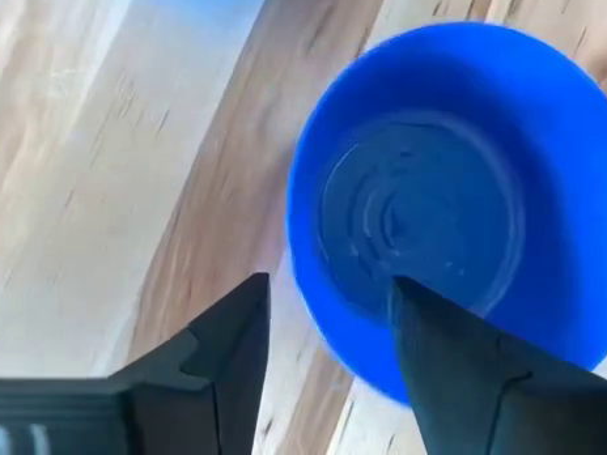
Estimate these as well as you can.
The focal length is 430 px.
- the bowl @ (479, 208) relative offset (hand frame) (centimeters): 6.0 to the right, 0.4 up, 6.1 forward
